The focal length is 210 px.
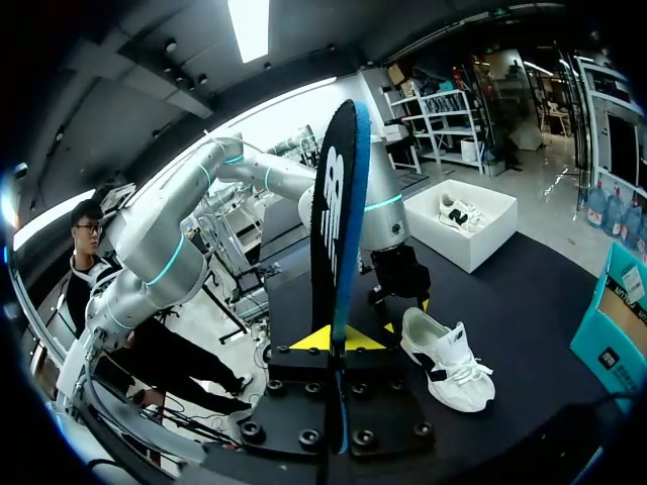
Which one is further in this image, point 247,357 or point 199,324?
point 199,324

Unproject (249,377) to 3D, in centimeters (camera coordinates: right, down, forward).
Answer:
(-74.1, 106.6, 141.0)

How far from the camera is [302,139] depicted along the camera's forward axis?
1.43 m

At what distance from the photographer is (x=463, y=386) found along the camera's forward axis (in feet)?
0.95

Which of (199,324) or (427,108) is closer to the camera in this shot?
(199,324)

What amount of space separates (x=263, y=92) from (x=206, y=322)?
443.4 cm

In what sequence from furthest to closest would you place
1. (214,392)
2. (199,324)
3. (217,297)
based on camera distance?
(217,297) > (199,324) > (214,392)

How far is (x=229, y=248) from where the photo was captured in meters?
1.92

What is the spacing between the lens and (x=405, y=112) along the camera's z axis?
4.17m

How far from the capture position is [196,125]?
127.41 inches

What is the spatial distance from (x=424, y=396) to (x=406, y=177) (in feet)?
4.88

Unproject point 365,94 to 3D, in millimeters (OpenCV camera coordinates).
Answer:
(624, -3606, 3988)

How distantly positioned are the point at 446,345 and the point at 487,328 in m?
0.20

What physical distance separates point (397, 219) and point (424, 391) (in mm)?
379

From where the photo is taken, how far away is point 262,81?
3.24m

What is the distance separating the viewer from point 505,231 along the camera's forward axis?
22.26 inches

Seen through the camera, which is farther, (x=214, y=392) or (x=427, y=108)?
(x=427, y=108)

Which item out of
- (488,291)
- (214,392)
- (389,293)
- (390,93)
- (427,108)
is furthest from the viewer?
(390,93)

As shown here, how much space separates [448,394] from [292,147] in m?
1.66

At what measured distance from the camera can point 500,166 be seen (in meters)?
2.48

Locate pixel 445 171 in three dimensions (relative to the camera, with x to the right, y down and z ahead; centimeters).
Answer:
(193.0, -140.3, 332.5)

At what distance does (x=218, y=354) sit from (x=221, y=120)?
4329mm

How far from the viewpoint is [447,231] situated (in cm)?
59.4
